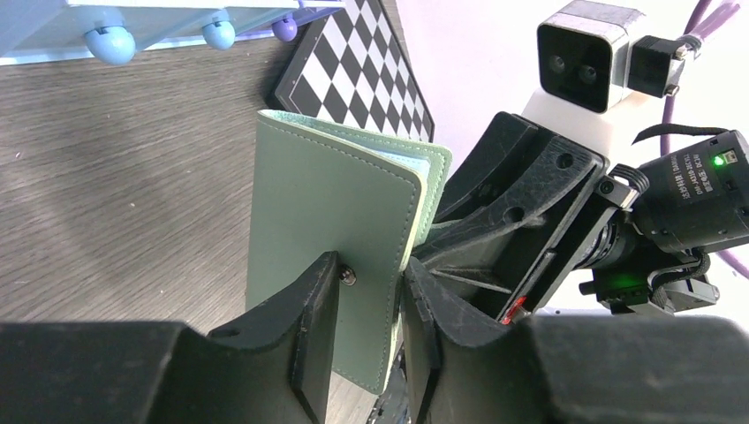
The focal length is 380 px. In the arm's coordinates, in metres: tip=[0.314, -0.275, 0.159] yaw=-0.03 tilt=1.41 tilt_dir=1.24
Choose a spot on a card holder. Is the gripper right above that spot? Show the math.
Card holder: pixel (350, 181)
Where the gripper would land: (144, 288)
Error right in the image ≈ -0.030 m (as if seen from straight overhead; perspective puts the point's pixel right of the landing spot)
Error up in the image ≈ 0.019 m
Image right, in the arm's axes = (cos(yaw), sin(yaw)) = (cos(-0.03), sin(-0.03)) = (1.000, -0.030)
Image up, in the arm's axes = (-sin(yaw), cos(yaw)) = (0.030, 1.000)
Move = error right × image right + error up × image up = -0.030 × (1.000, -0.030) + 0.019 × (0.030, 1.000) = (-0.029, 0.020) m
Target = tip + move = (0.314, -0.275) + (-0.029, 0.020) = (0.285, -0.255) m
Length of the move = √((-0.029)² + 0.020²) = 0.035 m
Lined up (within 0.02 m)? 0.035 ≥ 0.02, so no
